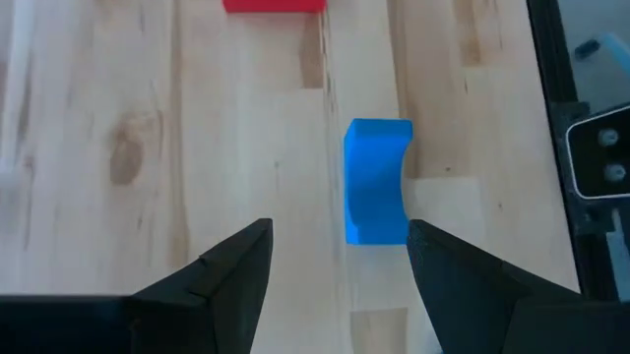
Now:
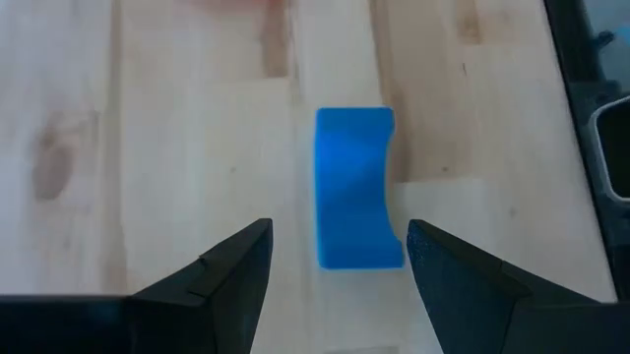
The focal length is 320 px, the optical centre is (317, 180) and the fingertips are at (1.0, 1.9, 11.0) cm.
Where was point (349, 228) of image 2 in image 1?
[374, 213]
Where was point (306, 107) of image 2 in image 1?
[337, 115]
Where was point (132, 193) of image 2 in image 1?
[193, 180]
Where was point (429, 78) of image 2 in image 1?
[438, 93]
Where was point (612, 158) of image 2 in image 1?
[579, 165]
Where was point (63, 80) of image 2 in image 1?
[132, 82]
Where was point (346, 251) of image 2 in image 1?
[371, 231]
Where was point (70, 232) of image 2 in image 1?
[142, 211]
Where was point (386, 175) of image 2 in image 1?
[402, 174]
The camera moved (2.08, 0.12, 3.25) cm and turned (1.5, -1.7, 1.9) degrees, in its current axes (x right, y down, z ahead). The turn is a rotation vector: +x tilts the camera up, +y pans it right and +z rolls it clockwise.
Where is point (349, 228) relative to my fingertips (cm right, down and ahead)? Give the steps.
Same point in image 1: (374, 213)
Lens distortion: small
With the camera's turn undone = (374, 213) rotated by (-1.5, 1.7, -1.9) degrees = (385, 220)
Parallax in x = 385 − 349 = 36 px
Pixels from centre = 385 − 317 = 68 px
Depth = (focal length × move right − pixels from centre × move ahead) / parallax = (320 × 2.08 − 68 × 3.25) / 36 = (665.6 − 221) / 36 = 444.6 / 36 = 12.4 cm
Right of the camera = (x − centre x) × depth / focal length = (349 − 317) × 12.4 / 320 = 1.2 cm
Down from the camera = (y − centre y) × depth / focal length = (228 − 180) × 12.4 / 320 = 1.9 cm
From the fingertips = (right, down, depth) − fingertips = (1.2, 1.9, 12.4) − (1.0, 1.9, 11.0) = (0.2, 0.0, 1.4) cm
Between the fingers? maybe
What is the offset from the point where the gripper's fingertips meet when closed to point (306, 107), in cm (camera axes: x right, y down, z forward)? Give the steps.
Same point in image 1: (337, 115)
Lens distortion: small
With the camera's turn undone = (337, 115) rotated by (-1.5, 1.7, -1.9) degrees = (344, 123)
Parallax in x = 344 − 306 = 38 px
Pixels from centre = 344 − 317 = 27 px
Depth = (focal length × move right − pixels from centre × move ahead) / parallax = (320 × 2.08 − 27 × 3.25) / 38 = (665.6 − 87.75) / 38 = 577.85 / 38 = 15.2 cm
Right of the camera = (x − centre x) × depth / focal length = (306 − 317) × 15.2 / 320 = -0.5 cm
Down from the camera = (y − centre y) × depth / focal length = (107 − 180) × 15.2 / 320 = -3.5 cm
From the fingertips = (right, down, depth) − fingertips = (-0.5, -3.5, 15.2) − (1.0, 1.9, 11.0) = (-1.5, -5.4, 4.2) cm
Between the fingers? no
